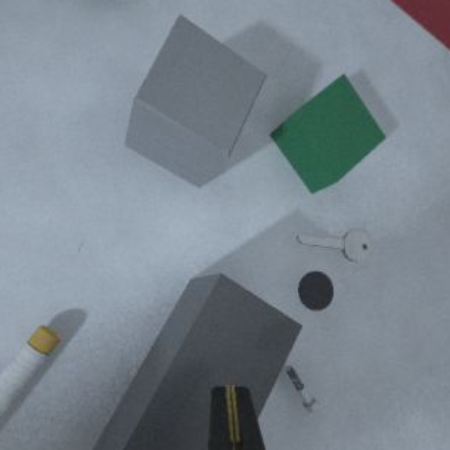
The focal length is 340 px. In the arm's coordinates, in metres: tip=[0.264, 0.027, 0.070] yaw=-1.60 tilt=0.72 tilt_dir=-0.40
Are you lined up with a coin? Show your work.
Coin: pixel (316, 291)
Spot straight below the gripper: (210, 378)
Error right in the image ≈ 0.085 m
Error up in the image ≈ 0.035 m
Image right, in the arm's axes = (cos(yaw), sin(yaw)) = (cos(-1.60), sin(-1.60)) = (-0.029, -1.000)
Image up, in the arm's axes = (-sin(yaw), cos(yaw)) = (1.000, -0.029)
Move = error right * image right + error up * image up = 0.085 * (-0.029, -1.000) + 0.035 * (1.000, -0.029) = (0.033, -0.086) m
Goal = tip + move = (0.264, 0.027) + (0.033, -0.086) = (0.297, -0.059) m
Length of the move = sqrt(0.033^2 + (-0.086)^2) = 0.092 m
Lined up (within 0.02 m)? 0.092 >= 0.02, so no
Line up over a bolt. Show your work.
Bolt: pixel (300, 387)
Spot straight below the gripper: (210, 378)
Error right in the image ≈ 0.069 m
Error up in the image ≈ -0.020 m
Image right, in the arm's axes = (cos(yaw), sin(yaw)) = (cos(-1.60), sin(-1.60)) = (-0.029, -1.000)
Image up, in the arm's axes = (-sin(yaw), cos(yaw)) = (1.000, -0.029)
Move = error right * image right + error up * image up = 0.069 * (-0.029, -1.000) + (-0.020) * (1.000, -0.029) = (-0.022, -0.068) m
Goal = tip + move = (0.264, 0.027) + (-0.022, -0.068) = (0.242, -0.041) m
Length of the move = sqrt((-0.022)^2 + (-0.068)^2) = 0.071 m
Lined up already (within 0.02 m)? 0.071 >= 0.02, so no
